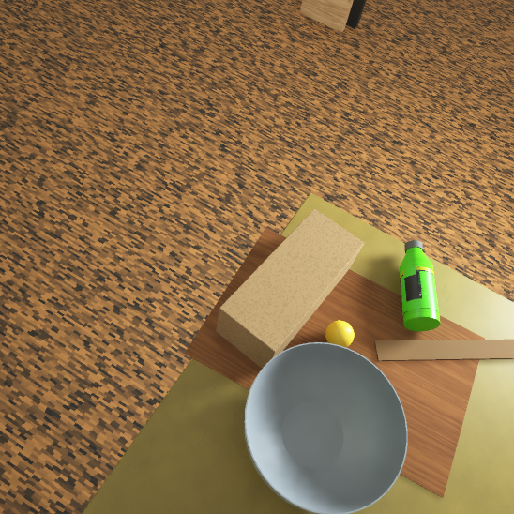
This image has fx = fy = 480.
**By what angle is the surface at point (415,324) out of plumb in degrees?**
0°

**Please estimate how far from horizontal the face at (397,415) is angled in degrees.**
83°

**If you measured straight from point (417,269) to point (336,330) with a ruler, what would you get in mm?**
179 millimeters

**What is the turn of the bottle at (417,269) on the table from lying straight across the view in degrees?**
85°

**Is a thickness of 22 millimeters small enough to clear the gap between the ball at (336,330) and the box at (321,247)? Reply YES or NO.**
YES

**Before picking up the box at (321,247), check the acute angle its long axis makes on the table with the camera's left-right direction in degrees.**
52°

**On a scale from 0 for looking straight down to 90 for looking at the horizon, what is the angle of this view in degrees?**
32°

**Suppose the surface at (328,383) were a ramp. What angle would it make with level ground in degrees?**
36°

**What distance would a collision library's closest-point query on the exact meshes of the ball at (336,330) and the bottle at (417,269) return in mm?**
88 millimeters

